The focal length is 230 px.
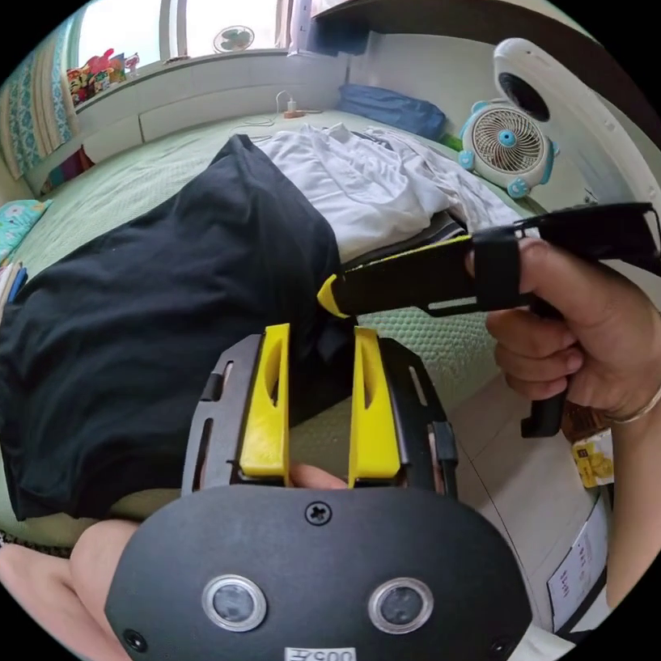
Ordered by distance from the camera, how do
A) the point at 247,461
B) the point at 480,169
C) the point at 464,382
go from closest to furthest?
the point at 247,461 < the point at 464,382 < the point at 480,169

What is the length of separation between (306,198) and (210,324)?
0.18m

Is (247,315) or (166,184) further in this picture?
(166,184)

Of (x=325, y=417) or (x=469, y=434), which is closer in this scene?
(x=325, y=417)

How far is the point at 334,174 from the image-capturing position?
27.7cm

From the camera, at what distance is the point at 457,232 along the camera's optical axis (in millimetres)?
244

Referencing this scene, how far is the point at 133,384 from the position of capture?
0.16 m

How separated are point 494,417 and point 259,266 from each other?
1.02 metres

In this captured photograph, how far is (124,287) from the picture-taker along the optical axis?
0.22 meters

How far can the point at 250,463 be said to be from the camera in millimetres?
60

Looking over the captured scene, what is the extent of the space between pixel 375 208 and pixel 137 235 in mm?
373

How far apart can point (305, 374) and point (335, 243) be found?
0.412ft

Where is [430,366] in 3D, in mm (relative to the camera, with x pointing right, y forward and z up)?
(104, 222, -36)

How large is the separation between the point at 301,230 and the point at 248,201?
0.269 feet

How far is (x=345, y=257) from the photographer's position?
227mm

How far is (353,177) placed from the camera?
269mm

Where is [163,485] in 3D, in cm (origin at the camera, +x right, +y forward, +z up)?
(-14.8, 13.7, -13.6)

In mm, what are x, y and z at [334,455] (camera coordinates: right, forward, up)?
(4, 197, -118)

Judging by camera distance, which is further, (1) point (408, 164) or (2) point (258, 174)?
(1) point (408, 164)

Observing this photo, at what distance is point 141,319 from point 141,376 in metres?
0.07

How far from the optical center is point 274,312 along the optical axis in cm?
20.1

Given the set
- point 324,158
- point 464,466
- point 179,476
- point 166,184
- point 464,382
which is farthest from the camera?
point 464,466

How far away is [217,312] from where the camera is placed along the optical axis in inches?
7.98
